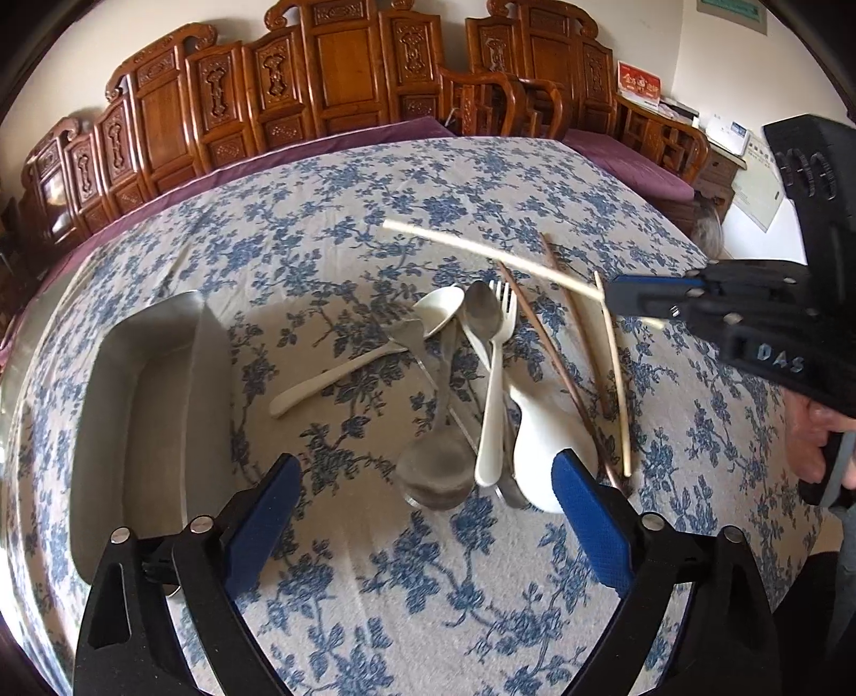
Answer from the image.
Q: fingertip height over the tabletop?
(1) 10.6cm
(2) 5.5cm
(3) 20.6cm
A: 2
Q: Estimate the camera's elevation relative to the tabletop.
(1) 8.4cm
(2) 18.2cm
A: 2
